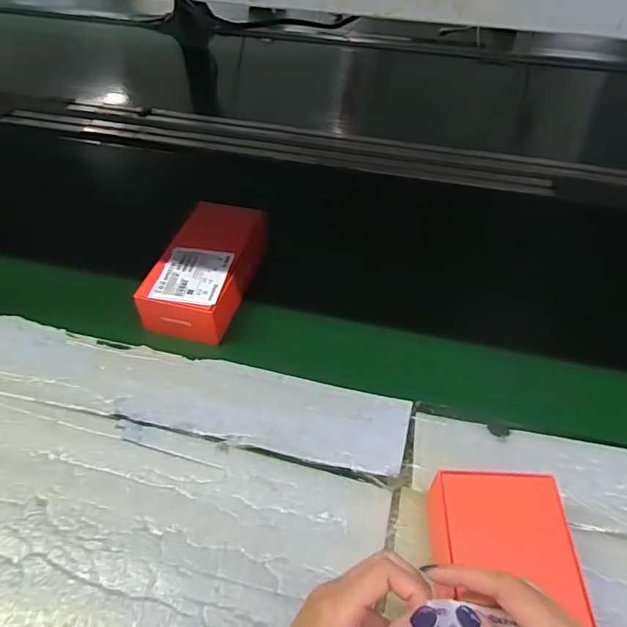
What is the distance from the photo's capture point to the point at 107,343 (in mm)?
554

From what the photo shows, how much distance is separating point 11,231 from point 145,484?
56.4cm

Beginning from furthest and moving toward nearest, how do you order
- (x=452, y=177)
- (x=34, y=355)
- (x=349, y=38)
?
(x=349, y=38) → (x=452, y=177) → (x=34, y=355)

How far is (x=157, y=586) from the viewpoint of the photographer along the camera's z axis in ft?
1.290

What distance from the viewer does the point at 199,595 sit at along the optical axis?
390mm

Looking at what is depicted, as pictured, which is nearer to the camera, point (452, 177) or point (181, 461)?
point (181, 461)

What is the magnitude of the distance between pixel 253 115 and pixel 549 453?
4.470 feet

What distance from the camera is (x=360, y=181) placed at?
2.697 ft

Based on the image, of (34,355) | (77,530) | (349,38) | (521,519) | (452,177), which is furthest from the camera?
(349,38)

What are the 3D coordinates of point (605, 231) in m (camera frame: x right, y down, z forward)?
(0.450, -0.127, 0.773)

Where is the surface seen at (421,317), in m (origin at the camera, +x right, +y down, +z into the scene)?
(0.195, 0.007, 0.903)

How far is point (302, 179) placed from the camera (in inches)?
31.35

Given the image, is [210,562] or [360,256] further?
[360,256]

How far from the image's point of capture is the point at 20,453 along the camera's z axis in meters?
0.463

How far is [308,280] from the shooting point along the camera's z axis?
852 millimetres

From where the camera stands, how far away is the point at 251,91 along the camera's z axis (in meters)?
1.492

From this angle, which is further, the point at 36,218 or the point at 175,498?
the point at 36,218

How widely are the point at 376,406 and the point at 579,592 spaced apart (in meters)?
0.219

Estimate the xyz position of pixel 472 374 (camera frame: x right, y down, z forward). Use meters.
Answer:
(0.265, 0.102, 0.832)

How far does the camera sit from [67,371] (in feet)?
1.690

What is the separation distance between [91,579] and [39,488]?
9.7cm

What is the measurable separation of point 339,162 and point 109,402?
52.1 centimetres

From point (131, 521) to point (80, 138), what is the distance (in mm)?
716
